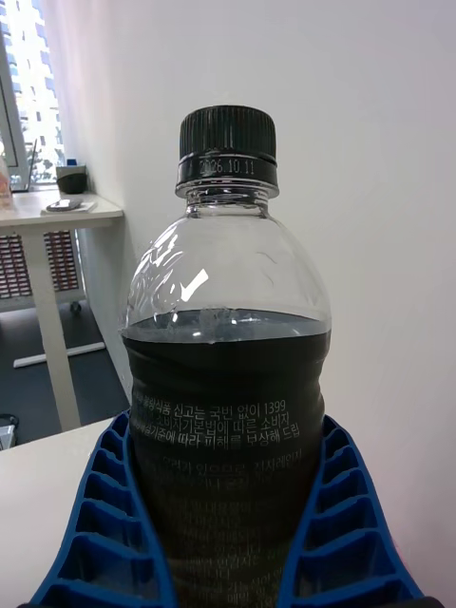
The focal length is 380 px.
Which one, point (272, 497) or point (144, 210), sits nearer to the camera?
point (272, 497)

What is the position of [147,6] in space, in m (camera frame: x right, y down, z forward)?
(-0.159, -0.628, 0.770)

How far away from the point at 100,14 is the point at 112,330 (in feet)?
4.832

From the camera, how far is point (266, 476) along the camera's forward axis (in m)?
0.102

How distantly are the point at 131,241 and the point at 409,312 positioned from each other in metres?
1.090

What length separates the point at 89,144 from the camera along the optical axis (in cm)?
169.9

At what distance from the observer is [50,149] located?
307.6cm

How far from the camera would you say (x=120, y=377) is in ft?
7.459

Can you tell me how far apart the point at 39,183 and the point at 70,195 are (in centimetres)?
157.5

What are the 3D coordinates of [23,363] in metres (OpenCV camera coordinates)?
(-1.359, 0.384, 2.511)

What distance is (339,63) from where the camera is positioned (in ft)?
1.155

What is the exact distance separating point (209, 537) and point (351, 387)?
34.3 centimetres

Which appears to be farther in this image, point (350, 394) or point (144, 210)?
point (144, 210)

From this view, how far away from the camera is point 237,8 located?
489mm

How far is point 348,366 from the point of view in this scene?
1.356 feet

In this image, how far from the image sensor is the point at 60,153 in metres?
3.119

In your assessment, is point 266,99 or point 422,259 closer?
point 422,259

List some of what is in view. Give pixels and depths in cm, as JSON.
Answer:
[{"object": "bottle", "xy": [229, 381], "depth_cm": 9.6}, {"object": "black cap", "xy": [229, 142], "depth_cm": 11.0}]
